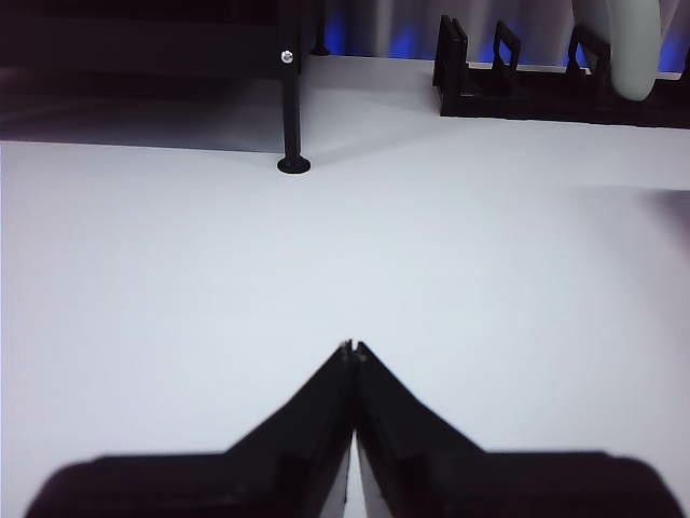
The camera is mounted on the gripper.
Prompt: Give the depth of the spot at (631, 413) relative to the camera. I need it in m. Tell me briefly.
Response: In camera coordinates, the spot at (631, 413) has a depth of 0.241 m.

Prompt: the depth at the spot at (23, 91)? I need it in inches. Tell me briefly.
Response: The spot at (23, 91) has a depth from the camera of 21.8 in.

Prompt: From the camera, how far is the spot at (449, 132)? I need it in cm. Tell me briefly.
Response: Measured from the camera, the spot at (449, 132) is 50.8 cm away.

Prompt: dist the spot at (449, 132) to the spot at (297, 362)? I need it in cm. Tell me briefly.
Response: The real-world distance between the spot at (449, 132) and the spot at (297, 362) is approximately 33.6 cm.

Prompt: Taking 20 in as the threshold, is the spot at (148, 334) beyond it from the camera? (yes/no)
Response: No

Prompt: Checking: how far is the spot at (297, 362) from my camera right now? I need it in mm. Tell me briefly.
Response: The spot at (297, 362) lies at roughly 260 mm from the camera.

